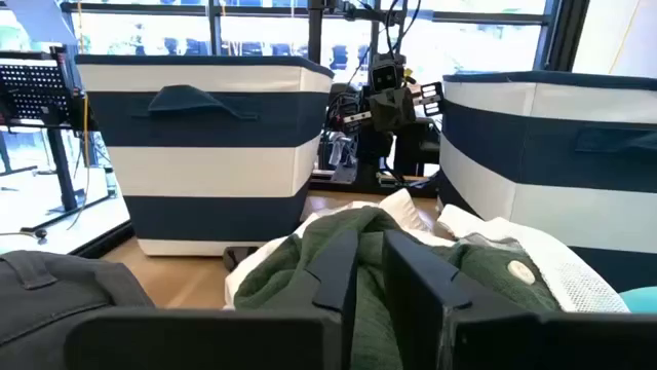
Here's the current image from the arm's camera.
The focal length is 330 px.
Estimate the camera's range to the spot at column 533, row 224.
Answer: 1.1 feet
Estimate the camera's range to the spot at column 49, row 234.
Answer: 7.5 feet
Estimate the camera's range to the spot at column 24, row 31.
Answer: 8.8 feet
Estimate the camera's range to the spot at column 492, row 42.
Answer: 10.6 feet
